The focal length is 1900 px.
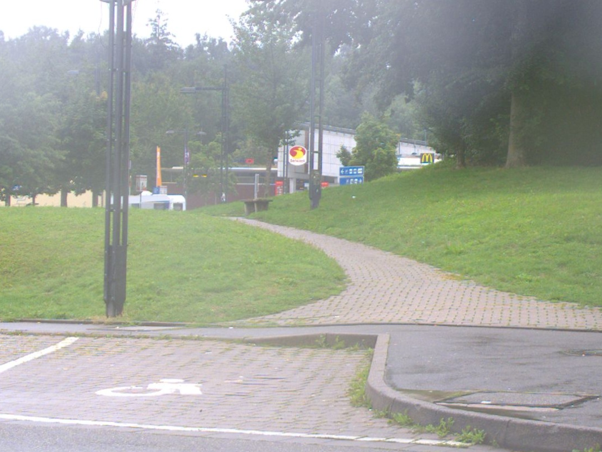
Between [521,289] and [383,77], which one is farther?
[383,77]

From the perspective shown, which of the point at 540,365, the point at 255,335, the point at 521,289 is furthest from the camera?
the point at 521,289

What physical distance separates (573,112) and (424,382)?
35243 mm

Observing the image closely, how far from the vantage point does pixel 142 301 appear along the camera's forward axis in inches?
963

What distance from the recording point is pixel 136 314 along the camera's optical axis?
76.0ft

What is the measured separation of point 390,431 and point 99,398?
338cm

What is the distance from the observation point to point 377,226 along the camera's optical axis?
38635mm

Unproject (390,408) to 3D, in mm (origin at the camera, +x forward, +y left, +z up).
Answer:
(13874, -653, -1319)

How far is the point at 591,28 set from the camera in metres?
49.8

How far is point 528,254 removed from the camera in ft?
93.6

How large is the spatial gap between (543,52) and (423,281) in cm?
2105

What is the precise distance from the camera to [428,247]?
32.9 meters

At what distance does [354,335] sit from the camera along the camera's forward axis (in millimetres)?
19000

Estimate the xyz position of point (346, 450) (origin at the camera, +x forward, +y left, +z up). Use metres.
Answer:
(12.00, -0.28, -1.40)

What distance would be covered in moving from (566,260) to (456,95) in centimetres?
2324

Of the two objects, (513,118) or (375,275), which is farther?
(513,118)

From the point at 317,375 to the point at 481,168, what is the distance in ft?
110

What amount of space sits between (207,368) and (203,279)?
813 centimetres

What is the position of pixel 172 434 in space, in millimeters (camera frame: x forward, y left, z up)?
(12977, 873, -1410)

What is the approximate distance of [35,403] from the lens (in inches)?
586

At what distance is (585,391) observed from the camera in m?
13.9

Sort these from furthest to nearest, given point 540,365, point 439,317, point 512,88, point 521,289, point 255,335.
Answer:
point 512,88
point 521,289
point 439,317
point 255,335
point 540,365

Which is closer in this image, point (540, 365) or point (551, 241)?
point (540, 365)
